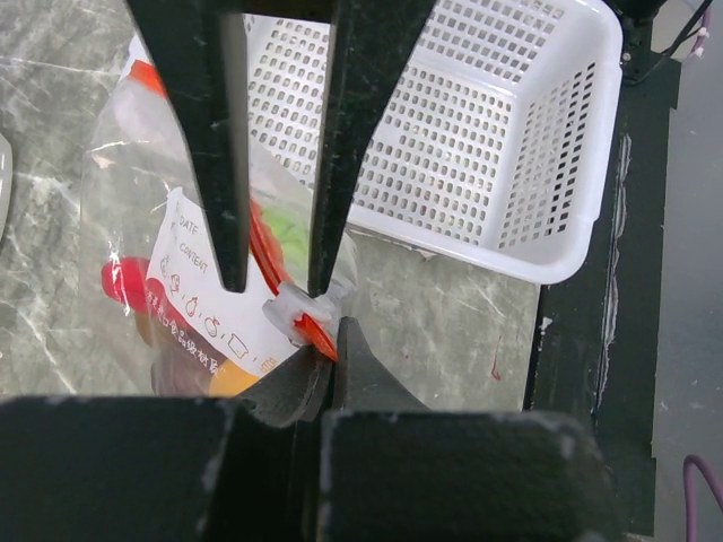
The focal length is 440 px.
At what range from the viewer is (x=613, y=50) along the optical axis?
0.363 meters

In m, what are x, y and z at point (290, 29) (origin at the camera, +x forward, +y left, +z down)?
(0.438, 0.069, -0.244)

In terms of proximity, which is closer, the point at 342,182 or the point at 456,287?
the point at 342,182

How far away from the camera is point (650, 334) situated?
0.425 m

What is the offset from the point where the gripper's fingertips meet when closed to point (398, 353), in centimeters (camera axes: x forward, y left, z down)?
(23.8, -3.9, 5.2)

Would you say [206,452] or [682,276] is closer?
[206,452]

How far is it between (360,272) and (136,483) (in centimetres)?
36.9

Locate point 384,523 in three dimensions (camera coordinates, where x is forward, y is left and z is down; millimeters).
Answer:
(29, -2, 16)

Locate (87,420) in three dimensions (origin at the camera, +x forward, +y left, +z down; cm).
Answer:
(3.3, 2.0, 1.1)

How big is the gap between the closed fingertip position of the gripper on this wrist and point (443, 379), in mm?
263

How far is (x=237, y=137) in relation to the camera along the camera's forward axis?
3.83 inches

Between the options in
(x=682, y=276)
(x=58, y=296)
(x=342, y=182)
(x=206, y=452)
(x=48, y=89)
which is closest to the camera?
(x=206, y=452)

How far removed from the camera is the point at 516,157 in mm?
433

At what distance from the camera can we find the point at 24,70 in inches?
15.39

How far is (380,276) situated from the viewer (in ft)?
1.315

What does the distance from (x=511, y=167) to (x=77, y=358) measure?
1.379 ft

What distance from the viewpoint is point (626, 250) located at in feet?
1.450

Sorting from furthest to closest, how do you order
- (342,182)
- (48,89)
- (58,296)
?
(48,89) > (58,296) > (342,182)

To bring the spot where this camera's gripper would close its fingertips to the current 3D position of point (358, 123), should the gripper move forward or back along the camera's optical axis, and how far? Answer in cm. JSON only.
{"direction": "back", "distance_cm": 6.1}

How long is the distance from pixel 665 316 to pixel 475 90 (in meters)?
0.297

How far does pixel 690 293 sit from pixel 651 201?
0.101 m

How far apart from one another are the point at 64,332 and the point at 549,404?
415 millimetres

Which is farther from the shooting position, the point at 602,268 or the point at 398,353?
the point at 602,268

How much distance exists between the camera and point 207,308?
18.4 cm

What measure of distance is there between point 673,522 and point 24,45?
72.2cm

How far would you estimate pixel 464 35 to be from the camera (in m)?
0.424

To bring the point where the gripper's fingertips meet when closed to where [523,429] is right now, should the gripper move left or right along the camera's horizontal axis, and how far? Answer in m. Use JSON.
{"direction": "right", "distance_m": 0.018}
